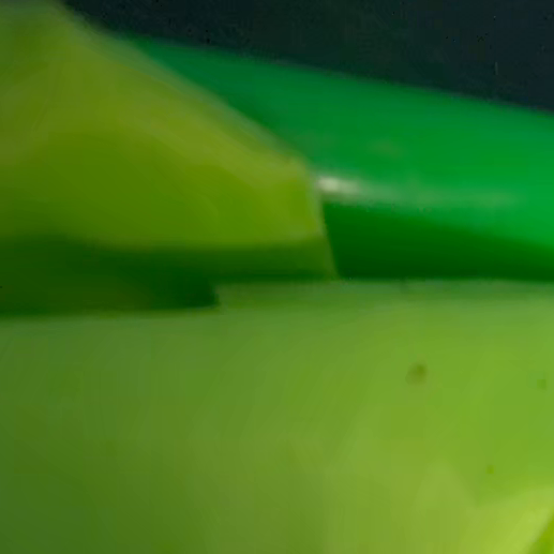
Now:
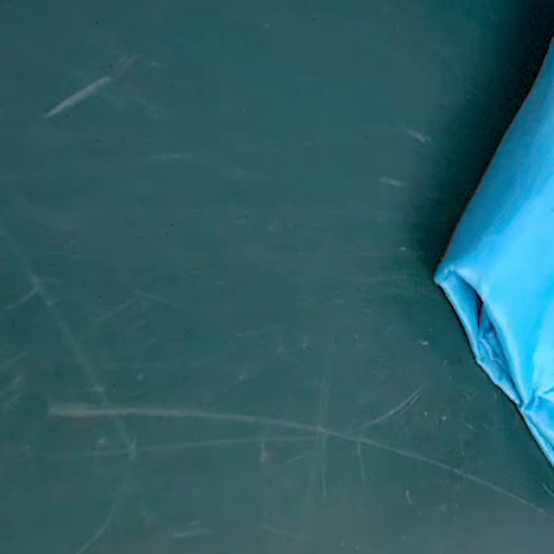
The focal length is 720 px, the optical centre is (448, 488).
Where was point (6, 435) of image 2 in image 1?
out of view
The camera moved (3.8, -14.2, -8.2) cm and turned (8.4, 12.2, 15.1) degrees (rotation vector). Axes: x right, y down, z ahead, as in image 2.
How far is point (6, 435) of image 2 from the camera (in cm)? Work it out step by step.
In image 1: out of view, so can't triangulate
Depth by eye ~ 20.1 cm
